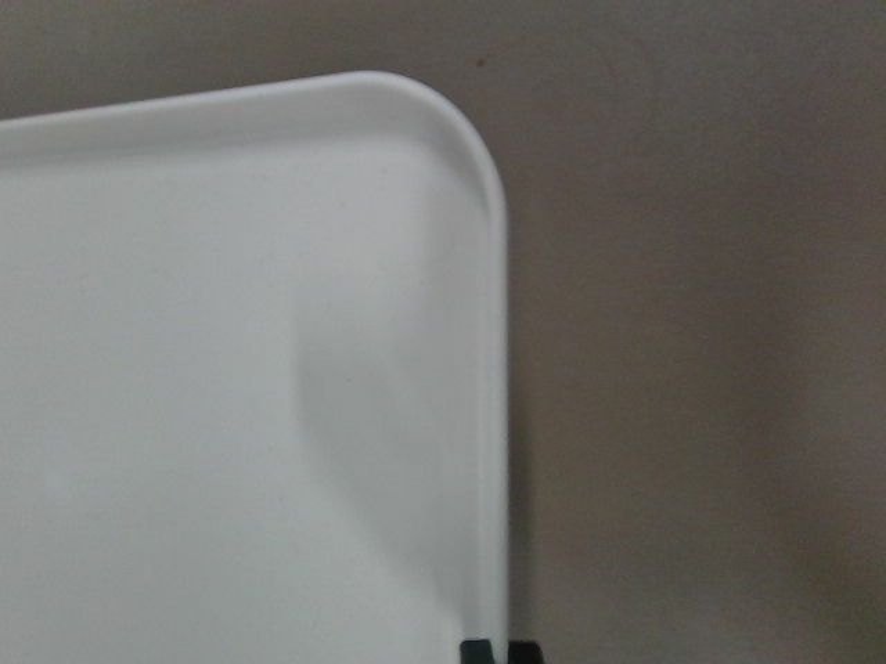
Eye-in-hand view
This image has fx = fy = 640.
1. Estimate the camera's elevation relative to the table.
It's 0.282 m up.
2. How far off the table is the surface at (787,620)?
Its height is 0.000 m.
